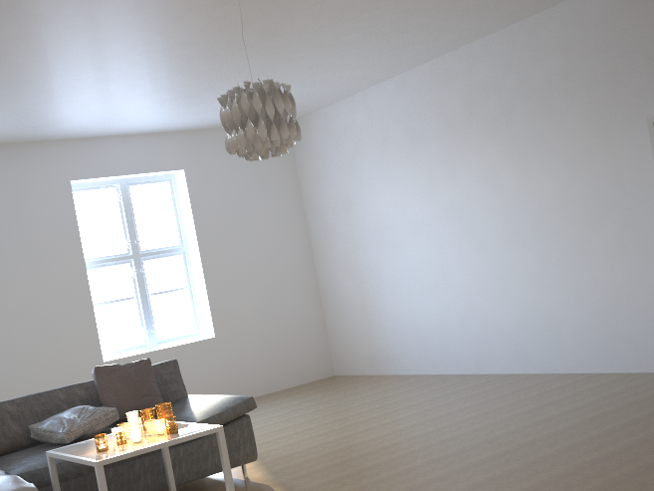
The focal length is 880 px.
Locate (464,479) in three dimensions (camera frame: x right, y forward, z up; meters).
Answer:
(0.69, 4.48, -1.18)

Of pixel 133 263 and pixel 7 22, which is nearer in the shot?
pixel 7 22

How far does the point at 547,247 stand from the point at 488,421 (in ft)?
6.12

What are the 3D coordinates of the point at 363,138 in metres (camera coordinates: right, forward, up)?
(0.36, 8.69, 1.04)

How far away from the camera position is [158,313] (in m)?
8.74

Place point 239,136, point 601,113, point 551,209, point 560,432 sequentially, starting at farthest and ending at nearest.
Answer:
1. point 551,209
2. point 601,113
3. point 560,432
4. point 239,136

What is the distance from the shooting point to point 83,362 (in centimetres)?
795

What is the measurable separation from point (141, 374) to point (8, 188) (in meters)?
2.95

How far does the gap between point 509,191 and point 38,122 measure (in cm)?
391

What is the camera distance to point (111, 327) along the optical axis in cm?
842

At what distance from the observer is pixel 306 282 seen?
952 cm

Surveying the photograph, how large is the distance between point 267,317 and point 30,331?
8.18 feet

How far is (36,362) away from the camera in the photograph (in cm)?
770

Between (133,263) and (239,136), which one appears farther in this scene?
(133,263)

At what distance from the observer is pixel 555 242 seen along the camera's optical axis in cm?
703

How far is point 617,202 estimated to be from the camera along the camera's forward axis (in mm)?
6546

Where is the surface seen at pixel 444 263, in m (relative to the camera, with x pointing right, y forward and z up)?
(1.06, 8.04, -0.16)

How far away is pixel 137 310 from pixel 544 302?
12.7 ft

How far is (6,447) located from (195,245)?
3884 mm

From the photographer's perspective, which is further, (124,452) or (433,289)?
(433,289)

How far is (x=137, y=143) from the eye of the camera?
8.56m

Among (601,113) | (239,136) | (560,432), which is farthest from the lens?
(601,113)

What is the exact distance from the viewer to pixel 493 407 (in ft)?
20.4
